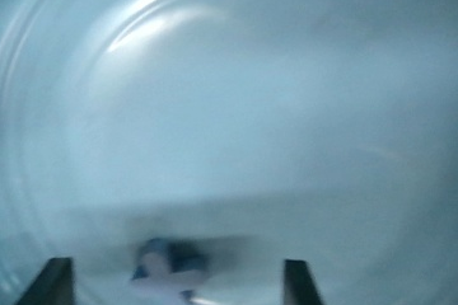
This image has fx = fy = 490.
* **viewer distance to the blue plate at (26, 57):** 16.2 cm.
* **Fingers up or down in cam image for the blue plate at (26, 57):** Up.
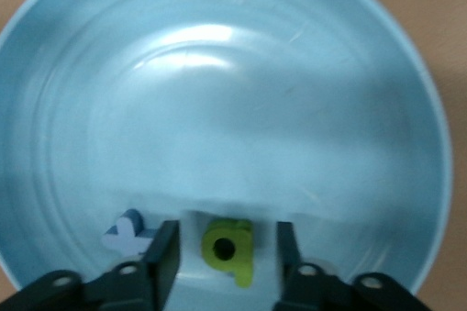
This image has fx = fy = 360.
* **viewer distance to the green lowercase letter:** 17.1 cm.
* **Fingers up or down in cam image for the blue plate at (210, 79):** Up.
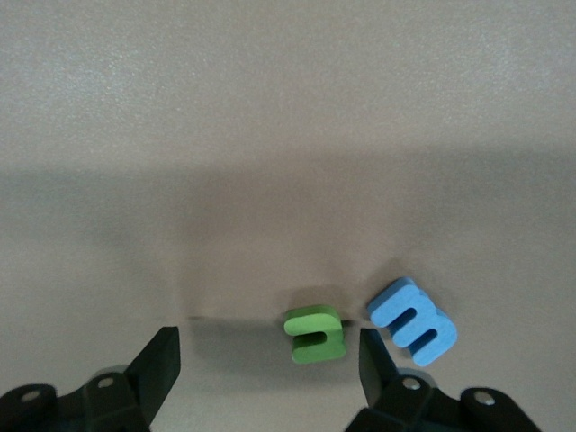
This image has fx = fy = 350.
* **viewer distance to the green letter at (316, 332):** 15.5 cm.
* **Fingers up or down in cam image for the green letter at (316, 332):** Up.
